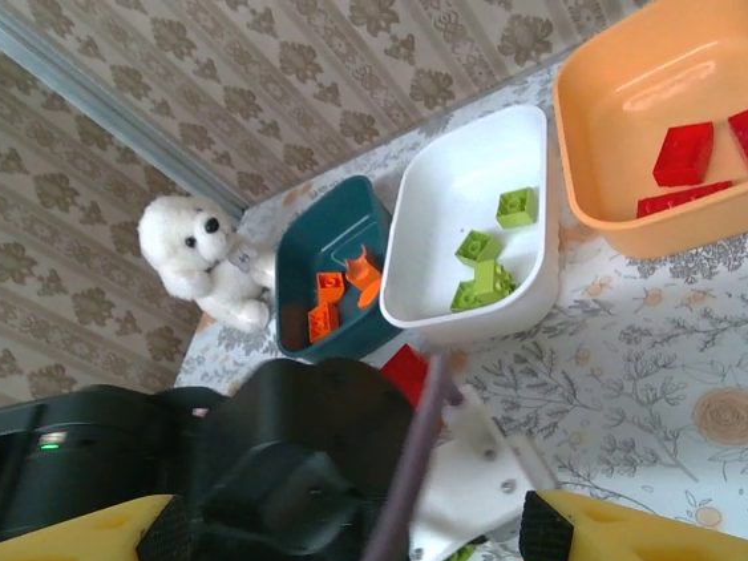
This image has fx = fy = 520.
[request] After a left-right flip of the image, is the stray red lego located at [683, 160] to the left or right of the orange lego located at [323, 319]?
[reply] Left.
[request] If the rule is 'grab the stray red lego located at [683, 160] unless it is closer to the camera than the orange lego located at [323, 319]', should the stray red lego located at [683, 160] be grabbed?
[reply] No.
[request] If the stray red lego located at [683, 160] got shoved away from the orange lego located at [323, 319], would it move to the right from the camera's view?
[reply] Yes.
